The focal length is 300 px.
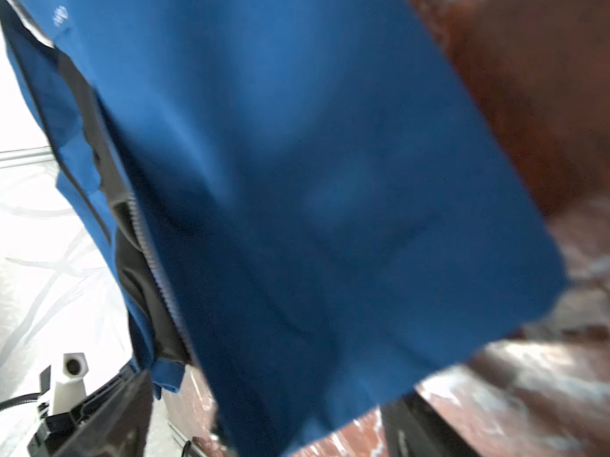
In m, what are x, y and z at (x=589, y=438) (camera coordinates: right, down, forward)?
(0.067, 0.047, 0.083)

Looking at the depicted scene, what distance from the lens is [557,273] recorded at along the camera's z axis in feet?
0.248

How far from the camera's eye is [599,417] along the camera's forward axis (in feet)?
0.263

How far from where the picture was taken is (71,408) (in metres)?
0.301

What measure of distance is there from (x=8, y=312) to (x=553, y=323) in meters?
0.924

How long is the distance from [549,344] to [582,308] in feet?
0.040

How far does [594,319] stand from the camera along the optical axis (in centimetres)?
7.5

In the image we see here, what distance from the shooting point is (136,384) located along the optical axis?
8.1cm

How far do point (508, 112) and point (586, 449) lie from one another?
0.078m

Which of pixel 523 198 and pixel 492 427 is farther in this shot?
pixel 492 427

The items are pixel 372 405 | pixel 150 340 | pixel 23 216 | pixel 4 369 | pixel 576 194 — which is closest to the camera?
pixel 576 194

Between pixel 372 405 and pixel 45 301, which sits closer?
pixel 372 405

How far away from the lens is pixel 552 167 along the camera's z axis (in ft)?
0.236

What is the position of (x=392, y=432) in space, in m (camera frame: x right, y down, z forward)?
(0.024, 0.055, 0.092)

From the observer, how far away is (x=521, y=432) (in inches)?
3.70

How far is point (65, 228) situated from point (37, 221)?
66mm

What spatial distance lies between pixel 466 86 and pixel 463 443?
0.253 ft

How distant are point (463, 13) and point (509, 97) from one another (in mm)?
21

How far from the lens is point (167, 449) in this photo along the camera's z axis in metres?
0.708

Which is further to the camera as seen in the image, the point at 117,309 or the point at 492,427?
the point at 117,309

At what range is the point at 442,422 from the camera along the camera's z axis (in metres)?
0.077

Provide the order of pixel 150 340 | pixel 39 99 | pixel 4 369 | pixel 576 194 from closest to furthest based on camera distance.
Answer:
pixel 576 194
pixel 150 340
pixel 39 99
pixel 4 369

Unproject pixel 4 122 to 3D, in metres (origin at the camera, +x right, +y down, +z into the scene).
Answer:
(-0.691, -0.230, 0.582)
